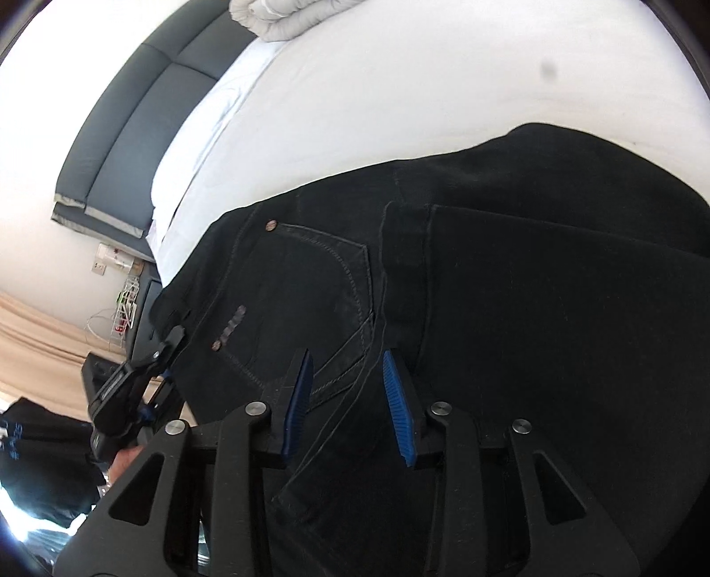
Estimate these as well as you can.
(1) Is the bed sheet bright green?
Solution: No, the bed sheet is white.
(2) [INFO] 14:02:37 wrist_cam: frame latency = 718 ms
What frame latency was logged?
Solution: 718 ms
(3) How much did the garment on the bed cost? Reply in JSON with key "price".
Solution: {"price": "can't tell from the photo"}
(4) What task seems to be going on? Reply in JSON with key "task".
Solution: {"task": "handling or folding a garment on a bed with grippers"}
(5) Tell me the distance from the viewpoint to the black pants at pixel [510, 288].
Solution: 10.6 centimeters.
